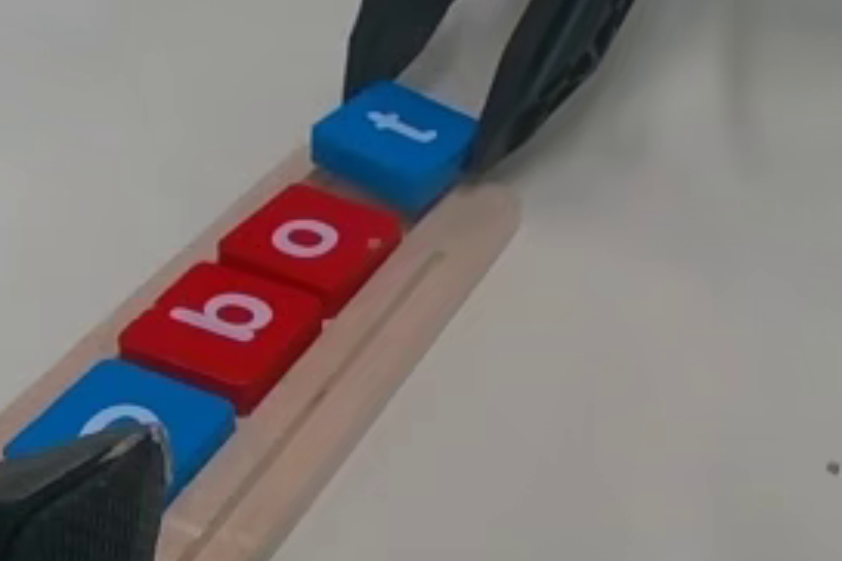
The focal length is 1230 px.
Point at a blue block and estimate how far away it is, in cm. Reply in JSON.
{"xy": [394, 144], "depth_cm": 29.0}
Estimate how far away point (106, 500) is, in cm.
9.1
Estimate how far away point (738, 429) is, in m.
0.241
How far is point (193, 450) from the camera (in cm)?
21.6
